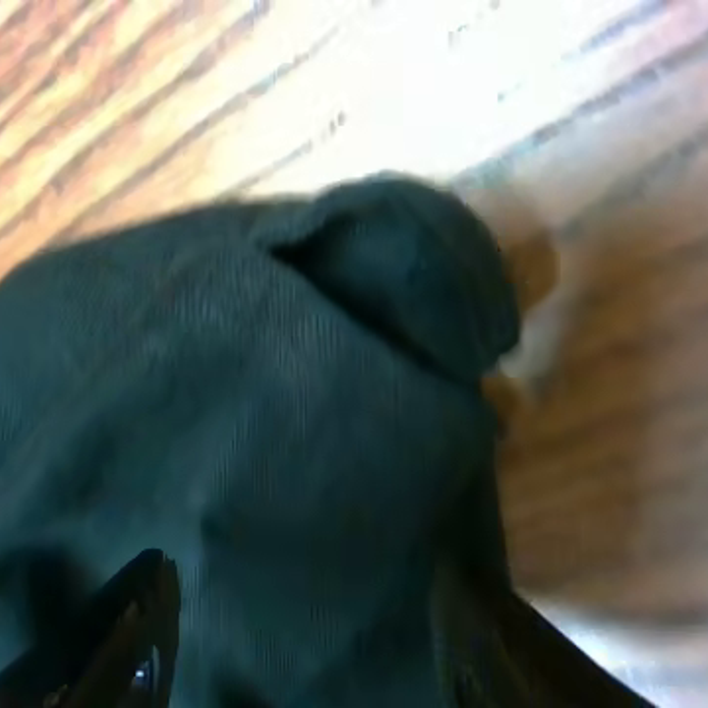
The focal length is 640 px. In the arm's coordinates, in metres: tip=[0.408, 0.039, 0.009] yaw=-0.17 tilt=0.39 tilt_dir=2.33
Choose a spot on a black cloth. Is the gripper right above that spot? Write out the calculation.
Black cloth: pixel (197, 396)
Spot straight below the gripper: (306, 577)
Offset right in the picture ≈ -0.019 m
Offset up in the picture ≈ 0.026 m
Picture right, in the arm's axes = (cos(yaw), sin(yaw)) = (cos(-0.17), sin(-0.17)) = (0.986, -0.169)
Picture up, in the arm's axes = (-sin(yaw), cos(yaw)) = (0.169, 0.986)
Move = offset right * picture right + offset up * picture up = -0.019 * (0.986, -0.169) + 0.026 * (0.169, 0.986) = (-0.014, 0.029) m
New position = tip + move = (0.408, 0.039) + (-0.014, 0.029) = (0.394, 0.068) m
Length of the move = sqrt((-0.014)^2 + 0.029^2) = 0.032 m
Lined up (within 0.02 m)? 0.032 >= 0.02, so no
